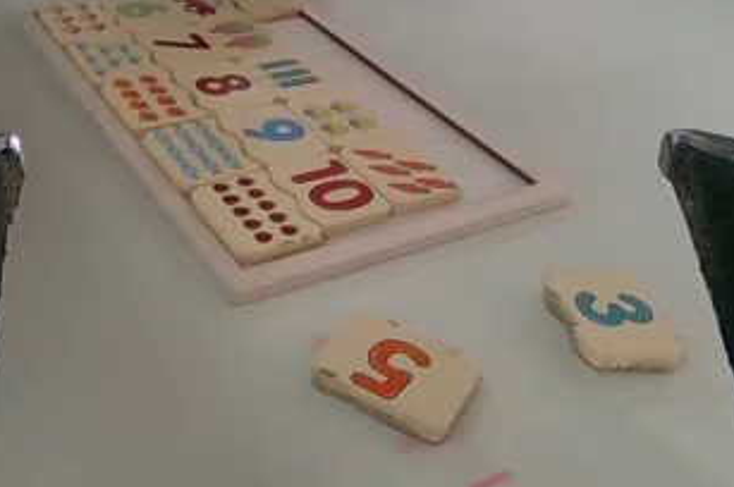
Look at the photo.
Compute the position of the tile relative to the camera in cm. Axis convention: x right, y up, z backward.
[3.7, -6.4, -22.2]
